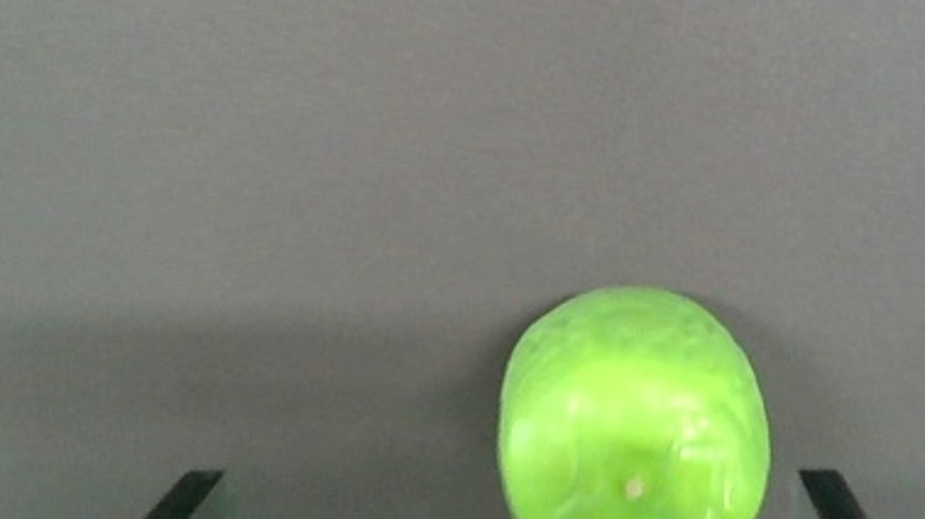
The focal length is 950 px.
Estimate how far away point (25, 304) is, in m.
0.30
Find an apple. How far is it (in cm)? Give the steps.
Pixel: (637, 439)
Endpoints: (497, 439), (769, 439)
Size in pixels = 769 - 497 = 272 px
Actual size ≈ 6.9 cm
Depth = focal length × actual size / size in pixels = 950 × 6.9 / 272 = 24.1 cm
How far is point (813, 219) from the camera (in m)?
0.29
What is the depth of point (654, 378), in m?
0.23
